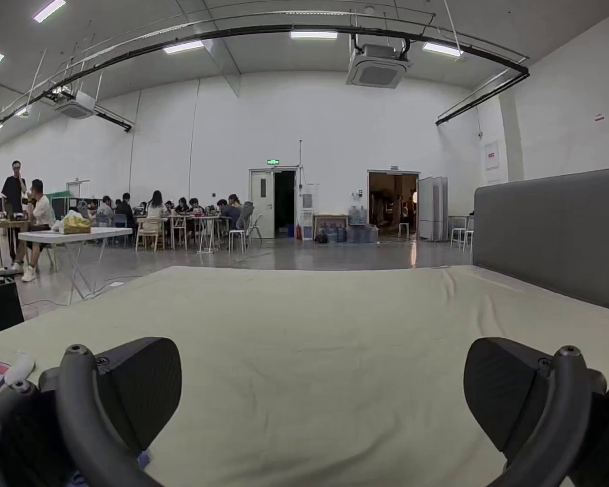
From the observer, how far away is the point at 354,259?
4464 mm

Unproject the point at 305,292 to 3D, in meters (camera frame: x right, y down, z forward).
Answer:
(0.004, 0.214, 1.082)

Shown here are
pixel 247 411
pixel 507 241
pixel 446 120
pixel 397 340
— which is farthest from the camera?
pixel 446 120

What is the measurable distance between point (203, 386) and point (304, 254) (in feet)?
15.00

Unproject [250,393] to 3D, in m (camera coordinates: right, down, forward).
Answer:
(-0.109, 0.296, 0.436)

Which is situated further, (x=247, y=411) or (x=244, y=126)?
(x=244, y=126)

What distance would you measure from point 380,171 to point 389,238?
2.04m

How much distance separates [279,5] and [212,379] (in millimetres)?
6117

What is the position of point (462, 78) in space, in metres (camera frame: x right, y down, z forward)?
(5.174, -5.306, 5.913)

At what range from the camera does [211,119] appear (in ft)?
22.54

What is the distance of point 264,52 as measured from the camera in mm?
5596

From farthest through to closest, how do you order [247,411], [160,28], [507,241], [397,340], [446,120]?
1. [446,120]
2. [160,28]
3. [507,241]
4. [397,340]
5. [247,411]

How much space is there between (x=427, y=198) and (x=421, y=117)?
9.068 feet

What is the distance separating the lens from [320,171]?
705.8cm

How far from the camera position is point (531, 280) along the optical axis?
863 millimetres

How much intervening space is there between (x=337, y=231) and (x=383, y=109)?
4.12 m

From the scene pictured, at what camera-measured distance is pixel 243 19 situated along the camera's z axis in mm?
4035

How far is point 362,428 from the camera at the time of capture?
1.109ft

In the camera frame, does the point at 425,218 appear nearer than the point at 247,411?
No

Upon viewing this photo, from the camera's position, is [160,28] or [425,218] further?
[425,218]

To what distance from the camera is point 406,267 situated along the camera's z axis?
372.4 cm

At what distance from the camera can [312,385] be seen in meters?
0.47

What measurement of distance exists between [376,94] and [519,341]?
8.09 meters
